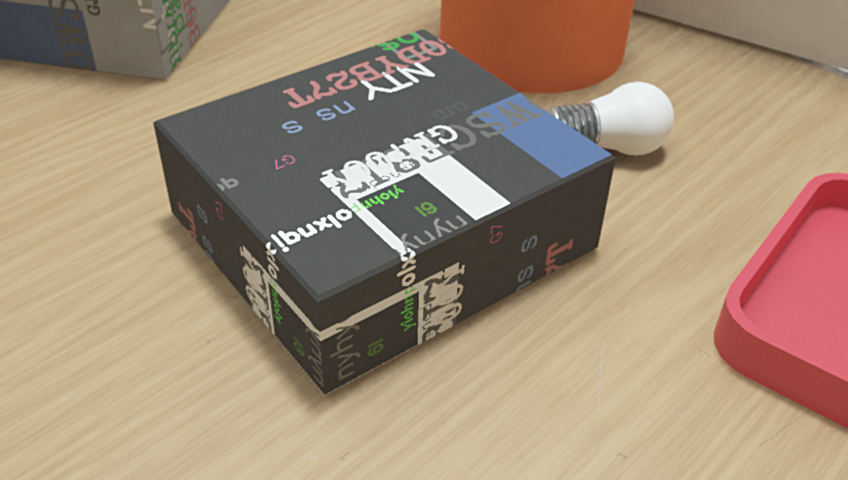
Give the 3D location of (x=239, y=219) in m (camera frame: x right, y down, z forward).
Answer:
(-0.038, -0.004, 0.186)

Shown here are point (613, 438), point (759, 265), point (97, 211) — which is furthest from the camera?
point (97, 211)

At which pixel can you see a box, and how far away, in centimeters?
[381,198], 18.9 centimeters

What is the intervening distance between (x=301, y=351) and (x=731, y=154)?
0.14m

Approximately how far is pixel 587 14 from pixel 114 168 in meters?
0.14

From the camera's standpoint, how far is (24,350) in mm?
193

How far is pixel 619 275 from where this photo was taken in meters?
0.21

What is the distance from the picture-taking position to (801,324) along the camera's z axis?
200mm

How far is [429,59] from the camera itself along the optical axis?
23.2cm

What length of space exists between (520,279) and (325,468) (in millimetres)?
63

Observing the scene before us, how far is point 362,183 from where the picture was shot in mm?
193

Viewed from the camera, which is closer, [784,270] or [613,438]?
[613,438]

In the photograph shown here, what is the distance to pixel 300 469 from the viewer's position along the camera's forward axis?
6.80 inches

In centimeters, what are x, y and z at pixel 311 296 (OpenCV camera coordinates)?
(-2.1, 1.0, 16.9)

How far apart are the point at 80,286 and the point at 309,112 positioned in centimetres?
6.6

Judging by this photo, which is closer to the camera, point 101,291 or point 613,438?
point 613,438

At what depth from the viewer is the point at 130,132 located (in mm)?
254

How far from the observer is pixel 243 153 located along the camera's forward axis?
7.88 inches
